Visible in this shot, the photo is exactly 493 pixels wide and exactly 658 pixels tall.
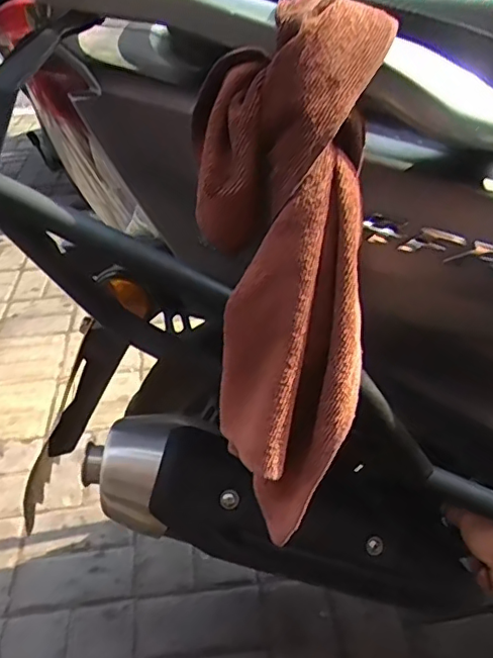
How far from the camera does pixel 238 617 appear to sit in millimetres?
886

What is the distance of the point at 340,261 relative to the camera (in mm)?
348

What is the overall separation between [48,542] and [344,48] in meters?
0.98

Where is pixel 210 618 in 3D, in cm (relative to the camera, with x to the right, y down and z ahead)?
(-5.5, 44.1, 88.7)

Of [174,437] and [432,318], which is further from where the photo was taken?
[174,437]

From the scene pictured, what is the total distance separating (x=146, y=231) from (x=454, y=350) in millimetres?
263

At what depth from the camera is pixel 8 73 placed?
1.267 feet

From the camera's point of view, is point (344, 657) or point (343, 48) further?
point (344, 657)

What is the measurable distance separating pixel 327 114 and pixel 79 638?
0.87m

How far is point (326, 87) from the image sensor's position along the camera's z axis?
32.7 centimetres

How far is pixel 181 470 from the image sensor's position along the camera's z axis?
56.0 centimetres

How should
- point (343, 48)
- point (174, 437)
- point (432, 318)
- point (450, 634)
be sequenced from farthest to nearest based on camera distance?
point (450, 634) → point (174, 437) → point (432, 318) → point (343, 48)

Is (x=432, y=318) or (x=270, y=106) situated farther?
(x=432, y=318)

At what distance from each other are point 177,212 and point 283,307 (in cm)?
15.3

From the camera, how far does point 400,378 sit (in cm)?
47.4

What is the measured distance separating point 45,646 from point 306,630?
0.39 metres

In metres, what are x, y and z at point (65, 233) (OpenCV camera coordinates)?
(-0.123, -0.065, 0.394)

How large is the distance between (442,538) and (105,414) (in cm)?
91.4

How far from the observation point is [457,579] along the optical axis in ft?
2.00

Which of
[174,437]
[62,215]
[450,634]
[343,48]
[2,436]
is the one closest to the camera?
[343,48]

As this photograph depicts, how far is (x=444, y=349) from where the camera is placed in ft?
1.47

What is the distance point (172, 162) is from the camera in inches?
17.12

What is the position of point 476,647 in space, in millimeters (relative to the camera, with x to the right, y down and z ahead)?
(328, 454, 826)
